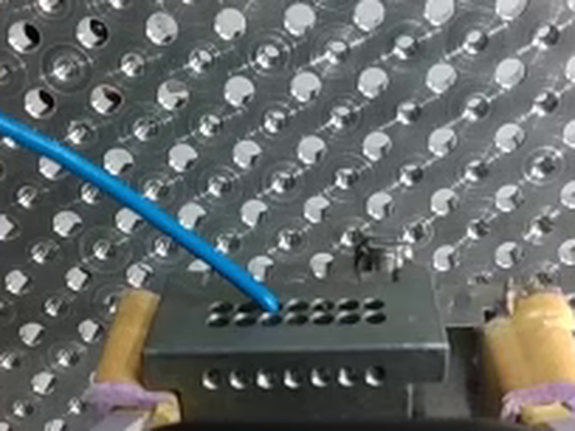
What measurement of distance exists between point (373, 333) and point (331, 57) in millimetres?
140

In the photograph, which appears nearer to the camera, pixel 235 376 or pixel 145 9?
pixel 235 376

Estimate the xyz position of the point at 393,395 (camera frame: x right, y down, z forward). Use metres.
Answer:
(0.015, 0.026, 0.124)

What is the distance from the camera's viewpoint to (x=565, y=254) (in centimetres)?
27.0

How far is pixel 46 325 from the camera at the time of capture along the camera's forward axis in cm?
29.3

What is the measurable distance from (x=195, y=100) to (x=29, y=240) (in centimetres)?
7.4

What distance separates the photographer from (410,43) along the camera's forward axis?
0.24 meters

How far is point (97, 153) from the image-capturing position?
0.27m

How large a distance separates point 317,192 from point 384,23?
0.06 m

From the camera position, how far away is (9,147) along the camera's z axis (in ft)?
0.87

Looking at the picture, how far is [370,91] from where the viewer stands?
251mm

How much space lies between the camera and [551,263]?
27.1cm

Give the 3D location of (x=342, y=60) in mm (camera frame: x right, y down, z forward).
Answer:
(16, -46, 248)

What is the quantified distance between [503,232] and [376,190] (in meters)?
0.04

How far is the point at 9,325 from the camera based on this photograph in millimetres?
294

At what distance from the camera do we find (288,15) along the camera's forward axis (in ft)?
0.80

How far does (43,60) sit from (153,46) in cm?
3.3

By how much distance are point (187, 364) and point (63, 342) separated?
0.601 ft

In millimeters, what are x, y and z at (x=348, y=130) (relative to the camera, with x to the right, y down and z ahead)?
(18, -26, 256)

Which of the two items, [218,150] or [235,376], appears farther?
[218,150]

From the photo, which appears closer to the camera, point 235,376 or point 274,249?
point 235,376
